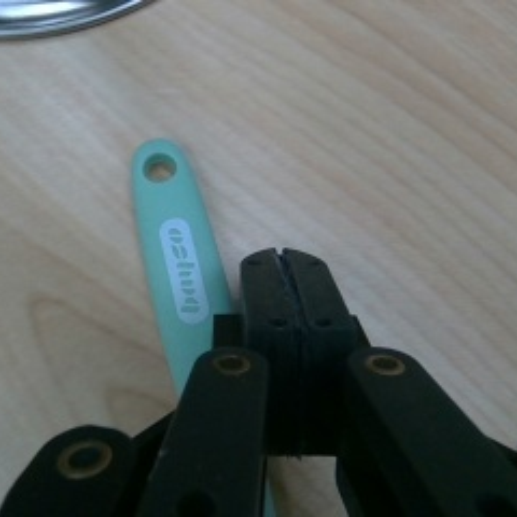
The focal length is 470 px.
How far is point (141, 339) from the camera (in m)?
0.110
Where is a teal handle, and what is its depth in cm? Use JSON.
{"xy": [186, 278], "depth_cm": 10.8}
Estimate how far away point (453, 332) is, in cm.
11.4
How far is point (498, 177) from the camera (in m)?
0.125
